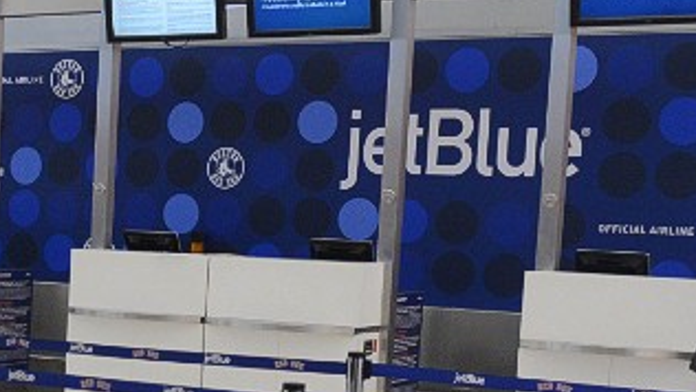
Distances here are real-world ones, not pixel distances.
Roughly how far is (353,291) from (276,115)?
8.42 ft

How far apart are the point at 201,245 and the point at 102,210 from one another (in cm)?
82

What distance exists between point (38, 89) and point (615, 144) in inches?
183

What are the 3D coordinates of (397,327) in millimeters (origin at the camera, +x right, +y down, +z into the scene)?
(302, 800, 9266)

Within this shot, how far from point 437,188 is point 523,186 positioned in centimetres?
64

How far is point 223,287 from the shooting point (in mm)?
8866

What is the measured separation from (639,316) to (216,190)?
13.9 ft

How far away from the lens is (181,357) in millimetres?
7644

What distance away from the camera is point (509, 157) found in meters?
10.2

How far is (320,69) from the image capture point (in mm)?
10642

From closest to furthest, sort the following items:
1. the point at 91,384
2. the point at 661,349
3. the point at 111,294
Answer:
the point at 91,384
the point at 661,349
the point at 111,294

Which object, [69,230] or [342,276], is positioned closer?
[342,276]

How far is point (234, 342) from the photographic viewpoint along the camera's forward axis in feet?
29.1

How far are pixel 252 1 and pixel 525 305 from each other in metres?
2.48

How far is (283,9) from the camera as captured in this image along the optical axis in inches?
348

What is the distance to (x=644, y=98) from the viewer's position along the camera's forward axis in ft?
31.8

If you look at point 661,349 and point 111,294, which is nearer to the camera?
point 661,349

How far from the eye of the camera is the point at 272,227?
10893mm

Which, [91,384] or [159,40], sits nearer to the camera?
[91,384]

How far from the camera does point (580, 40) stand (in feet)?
32.3

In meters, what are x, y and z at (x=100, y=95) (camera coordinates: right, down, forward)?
(-1.60, -0.65, 9.73)

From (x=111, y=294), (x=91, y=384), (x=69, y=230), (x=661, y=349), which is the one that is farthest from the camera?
(x=69, y=230)

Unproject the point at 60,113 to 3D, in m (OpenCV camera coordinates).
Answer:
(-2.24, -0.64, 11.72)
